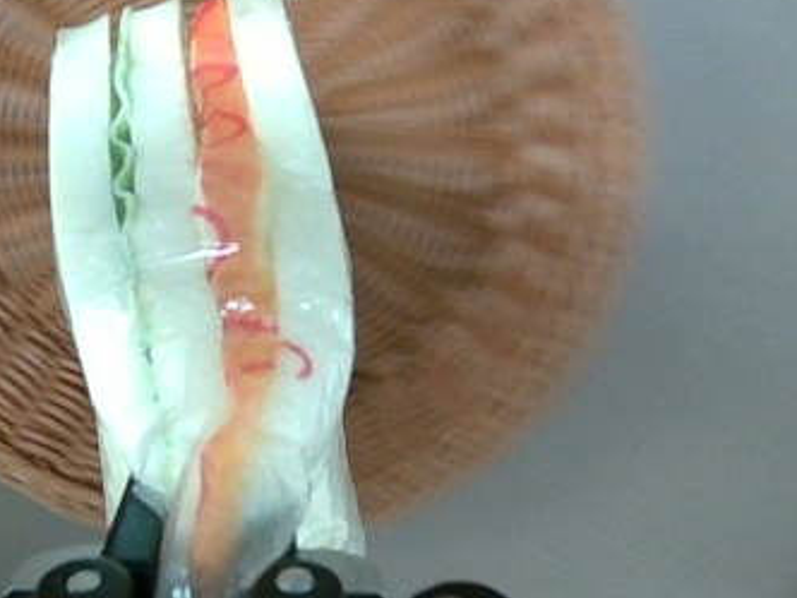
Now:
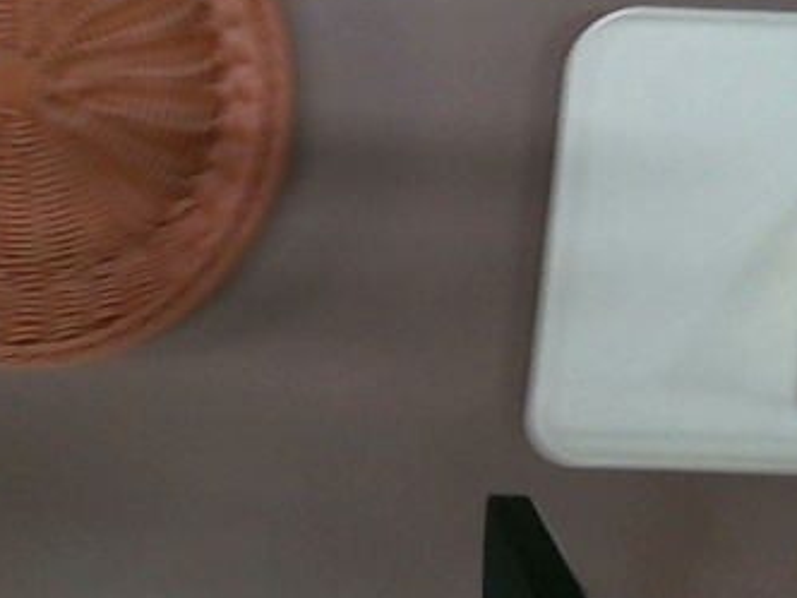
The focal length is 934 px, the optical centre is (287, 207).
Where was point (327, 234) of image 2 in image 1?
[577, 440]
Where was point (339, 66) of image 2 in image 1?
[659, 223]
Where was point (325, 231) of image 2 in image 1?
[574, 436]
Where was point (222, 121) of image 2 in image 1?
[488, 265]
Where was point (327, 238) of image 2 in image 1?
[575, 446]
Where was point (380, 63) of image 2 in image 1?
[716, 233]
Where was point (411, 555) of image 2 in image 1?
out of view
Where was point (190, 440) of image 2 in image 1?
out of view
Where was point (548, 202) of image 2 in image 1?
out of view
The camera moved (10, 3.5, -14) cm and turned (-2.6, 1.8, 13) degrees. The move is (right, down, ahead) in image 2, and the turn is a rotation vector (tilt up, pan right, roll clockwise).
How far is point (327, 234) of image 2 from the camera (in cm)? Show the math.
Match in image 1: (577, 440)
Lens distortion: small
Corrected for the turn = (577, 440) rotated by (2.6, -1.8, -13) degrees = (582, 327)
Disparity in x = 582 - 327 = 255 px
Pixels from centre = 582 - 287 = 295 px
Depth = (focal length * move right - pixels from centre * move ahead) / disparity = (934 * 10 - 295 * (-14)) / 255 = (9340 - (-4130)) / 255 = 13470 / 255 = 52.8 cm
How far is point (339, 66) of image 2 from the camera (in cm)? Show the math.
Match in image 1: (659, 223)
Lens distortion: small
Corrected for the turn = (659, 223) rotated by (2.6, -1.8, -13) degrees = (616, 101)
Disparity in x = 616 - 339 = 277 px
Pixels from centre = 616 - 287 = 329 px
Depth = (focal length * move right - pixels from centre * move ahead) / disparity = (934 * 10 - 329 * (-14)) / 277 = (9340 - (-4606)) / 277 = 13946 / 277 = 50.3 cm
